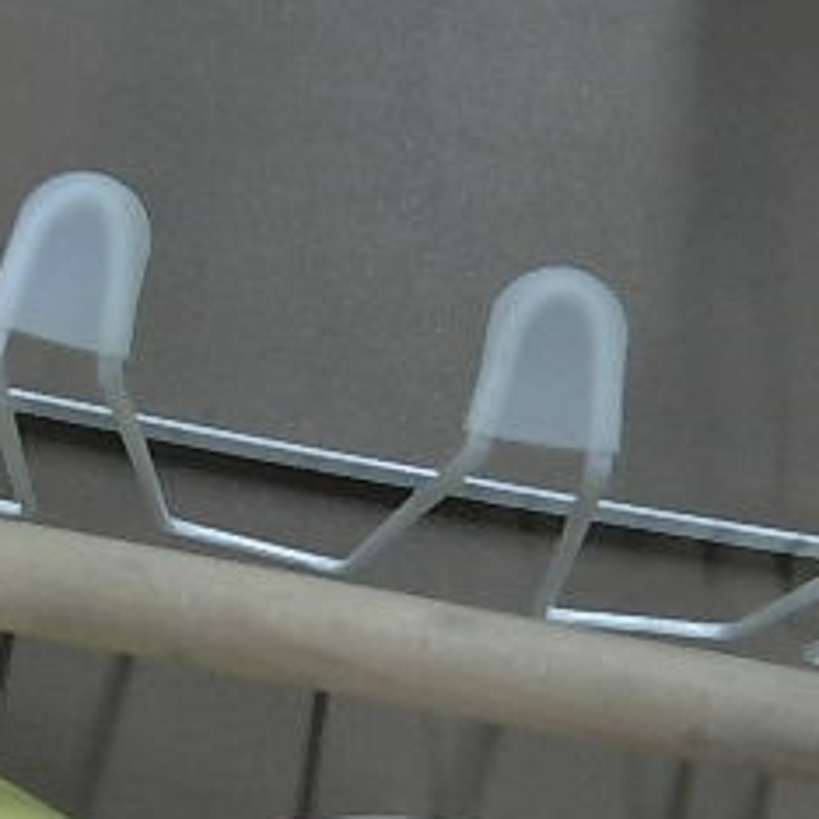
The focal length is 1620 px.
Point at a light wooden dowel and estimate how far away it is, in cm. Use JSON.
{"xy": [50, 586], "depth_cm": 19.4}
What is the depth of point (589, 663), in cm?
19.2
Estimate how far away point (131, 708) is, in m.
0.363
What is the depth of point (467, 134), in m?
0.398
